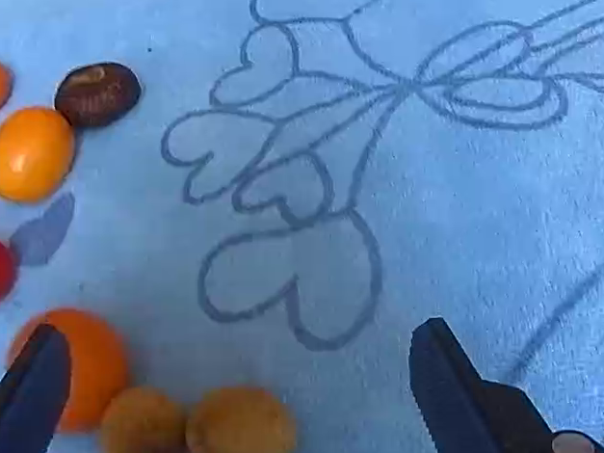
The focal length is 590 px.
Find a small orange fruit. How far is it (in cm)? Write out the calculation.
Location: (34, 142)
Edge pixels: (12, 201), (49, 108)
Size in the image = √((49 - 12)² + (201 - 108)²) = 100 px
Real size ≈ 4.3 cm
Depth = focal length × real size / size in the image = 590 × 4.3 / 100 = 25.4 cm
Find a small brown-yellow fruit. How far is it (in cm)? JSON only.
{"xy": [243, 433], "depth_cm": 13.6}
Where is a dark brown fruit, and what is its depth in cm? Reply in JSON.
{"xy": [98, 93], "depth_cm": 26.0}
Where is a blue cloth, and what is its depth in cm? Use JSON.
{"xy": [478, 54], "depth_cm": 22.3}
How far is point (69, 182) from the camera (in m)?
0.254
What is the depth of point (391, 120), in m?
0.214
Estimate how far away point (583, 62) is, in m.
0.202
